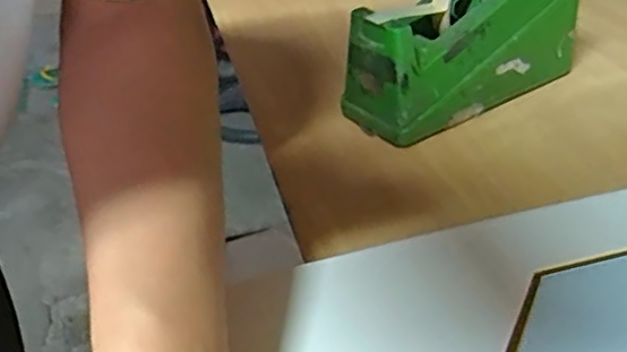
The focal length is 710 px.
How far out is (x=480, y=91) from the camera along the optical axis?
0.543 metres

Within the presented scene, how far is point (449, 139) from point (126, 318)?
0.316 m

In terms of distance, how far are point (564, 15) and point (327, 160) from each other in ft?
0.777

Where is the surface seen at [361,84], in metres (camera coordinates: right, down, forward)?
(0.038, -0.071, 0.538)

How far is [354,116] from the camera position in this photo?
1.831ft

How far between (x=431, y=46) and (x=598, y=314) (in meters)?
0.238

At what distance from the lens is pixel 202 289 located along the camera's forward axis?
30.4cm

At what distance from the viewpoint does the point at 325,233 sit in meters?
0.451

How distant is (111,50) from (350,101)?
247mm

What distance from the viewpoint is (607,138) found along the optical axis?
52.5 cm

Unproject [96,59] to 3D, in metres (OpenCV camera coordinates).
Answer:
(-0.105, -0.057, 0.349)

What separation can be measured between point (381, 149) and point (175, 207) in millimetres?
246

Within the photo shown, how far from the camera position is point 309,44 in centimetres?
70.8

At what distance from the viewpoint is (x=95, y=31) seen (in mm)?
351

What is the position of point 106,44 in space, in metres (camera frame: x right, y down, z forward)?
(-0.100, -0.064, 0.348)

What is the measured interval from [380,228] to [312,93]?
0.207 meters

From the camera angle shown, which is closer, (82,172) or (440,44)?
(82,172)

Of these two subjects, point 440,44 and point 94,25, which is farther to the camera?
point 440,44

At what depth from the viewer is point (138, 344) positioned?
0.282 meters

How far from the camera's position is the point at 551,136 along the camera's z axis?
1.753 ft
